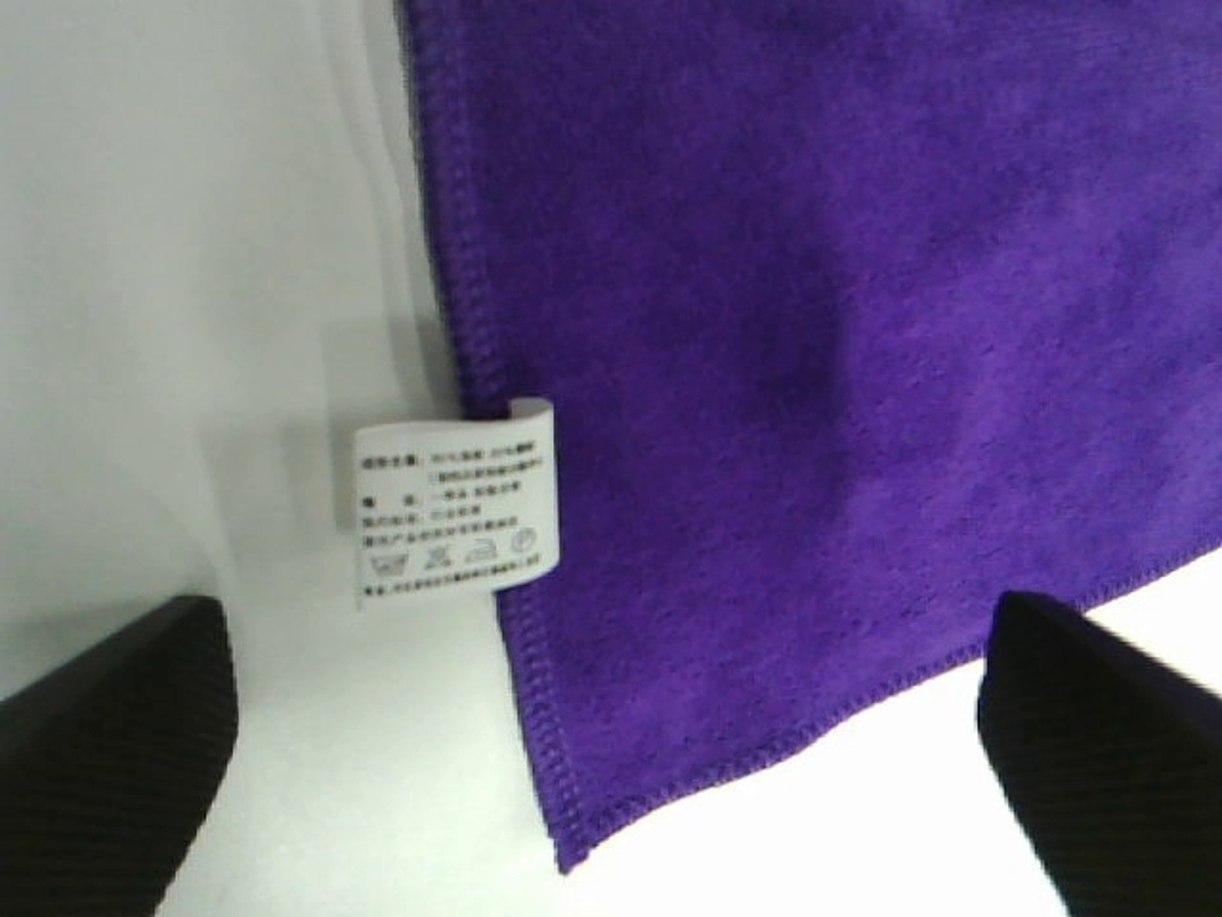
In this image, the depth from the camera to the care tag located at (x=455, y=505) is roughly 0.119 m.
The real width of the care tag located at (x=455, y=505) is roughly 0.027 m.
